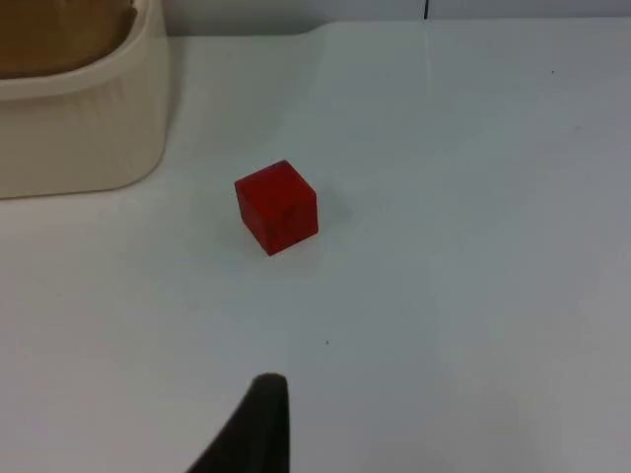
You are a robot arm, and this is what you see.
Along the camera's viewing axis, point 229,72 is 66cm out.
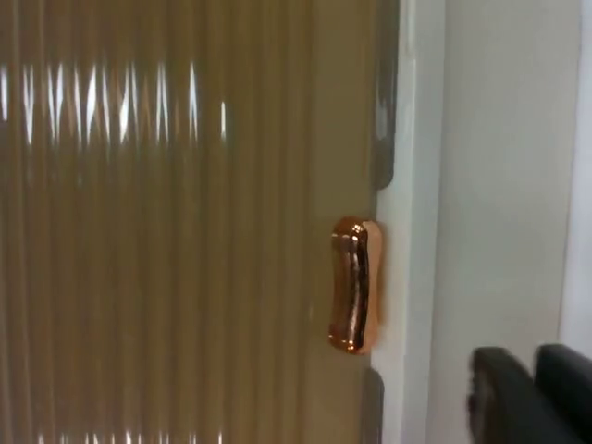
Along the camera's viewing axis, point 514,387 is 12cm out.
